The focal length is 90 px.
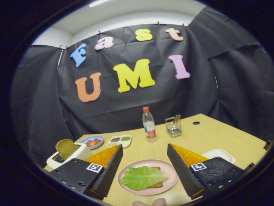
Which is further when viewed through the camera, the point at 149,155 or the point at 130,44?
the point at 130,44

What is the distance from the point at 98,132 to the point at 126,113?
0.408m

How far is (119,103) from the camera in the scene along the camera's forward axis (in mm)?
883

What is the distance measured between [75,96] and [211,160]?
44.51 inches

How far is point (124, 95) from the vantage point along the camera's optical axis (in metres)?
0.880

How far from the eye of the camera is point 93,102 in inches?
34.73

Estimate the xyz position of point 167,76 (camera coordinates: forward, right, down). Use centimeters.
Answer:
(83.0, 29.4, -29.6)

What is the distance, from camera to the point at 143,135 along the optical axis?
613 mm

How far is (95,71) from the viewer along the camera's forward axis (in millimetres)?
868

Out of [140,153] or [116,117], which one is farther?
[116,117]

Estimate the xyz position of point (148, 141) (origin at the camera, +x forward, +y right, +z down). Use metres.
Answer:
(0.505, 0.062, 0.269)

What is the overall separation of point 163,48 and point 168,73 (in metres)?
0.336

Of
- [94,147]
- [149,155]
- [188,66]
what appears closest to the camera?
[149,155]

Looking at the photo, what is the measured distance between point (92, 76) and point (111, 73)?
22.0 centimetres

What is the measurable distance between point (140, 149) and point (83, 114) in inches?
29.63

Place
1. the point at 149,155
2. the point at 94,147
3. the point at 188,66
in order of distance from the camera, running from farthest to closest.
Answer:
the point at 188,66 → the point at 94,147 → the point at 149,155

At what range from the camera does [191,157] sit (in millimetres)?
77

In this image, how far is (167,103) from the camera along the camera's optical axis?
86.6 cm

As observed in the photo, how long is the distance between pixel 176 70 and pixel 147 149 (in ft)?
2.756

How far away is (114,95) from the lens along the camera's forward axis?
88.2 centimetres

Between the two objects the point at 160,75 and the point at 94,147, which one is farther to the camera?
the point at 160,75

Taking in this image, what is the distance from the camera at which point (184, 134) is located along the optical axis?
0.477m

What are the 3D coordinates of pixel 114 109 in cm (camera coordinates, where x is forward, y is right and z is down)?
(88.6, -22.4, 7.4)
